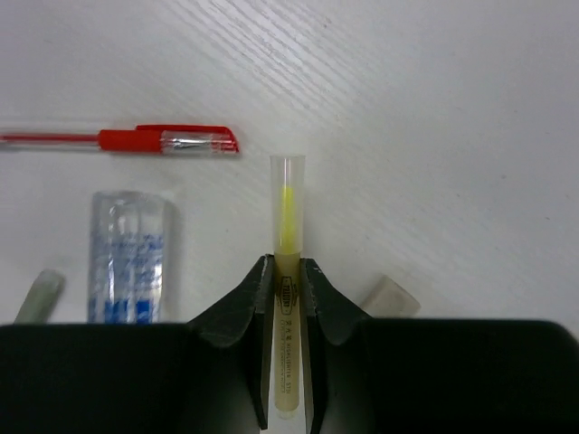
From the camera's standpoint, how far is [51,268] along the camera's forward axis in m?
0.18

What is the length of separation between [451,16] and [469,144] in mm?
59

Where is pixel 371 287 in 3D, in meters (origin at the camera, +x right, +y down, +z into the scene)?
(0.043, 0.037, 0.180)

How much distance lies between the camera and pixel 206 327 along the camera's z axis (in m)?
0.08

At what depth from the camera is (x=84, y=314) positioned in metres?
0.18

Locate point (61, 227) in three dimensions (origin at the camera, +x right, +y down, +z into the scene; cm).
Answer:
(-11.4, 0.6, 18.0)

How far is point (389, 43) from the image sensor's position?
0.17m

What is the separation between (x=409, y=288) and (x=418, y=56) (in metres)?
0.11

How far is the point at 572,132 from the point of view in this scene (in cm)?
16.9

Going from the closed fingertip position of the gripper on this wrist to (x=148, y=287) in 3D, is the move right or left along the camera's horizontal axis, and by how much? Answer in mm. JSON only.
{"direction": "left", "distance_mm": 69}

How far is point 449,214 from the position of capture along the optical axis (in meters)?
0.17

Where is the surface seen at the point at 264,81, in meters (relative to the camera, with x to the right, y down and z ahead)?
(-0.010, -0.063, 0.168)

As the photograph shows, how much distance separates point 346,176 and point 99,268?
0.435 feet

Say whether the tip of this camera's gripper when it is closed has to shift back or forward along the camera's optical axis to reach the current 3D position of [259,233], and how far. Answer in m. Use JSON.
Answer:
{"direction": "forward", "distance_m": 0.029}

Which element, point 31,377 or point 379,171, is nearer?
point 31,377

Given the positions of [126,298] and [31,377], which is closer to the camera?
[31,377]

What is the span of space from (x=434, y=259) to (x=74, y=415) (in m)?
0.17

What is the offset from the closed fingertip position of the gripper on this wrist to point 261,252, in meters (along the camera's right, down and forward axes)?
(-0.012, -0.002, 0.030)

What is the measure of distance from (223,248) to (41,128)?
10.7cm

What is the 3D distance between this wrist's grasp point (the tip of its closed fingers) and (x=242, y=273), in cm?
4.0

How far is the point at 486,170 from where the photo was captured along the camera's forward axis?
17.2cm

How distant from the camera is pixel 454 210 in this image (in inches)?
6.87

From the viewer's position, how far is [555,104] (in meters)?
0.17

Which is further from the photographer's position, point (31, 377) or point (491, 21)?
point (491, 21)

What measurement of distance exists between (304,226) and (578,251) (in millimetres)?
138
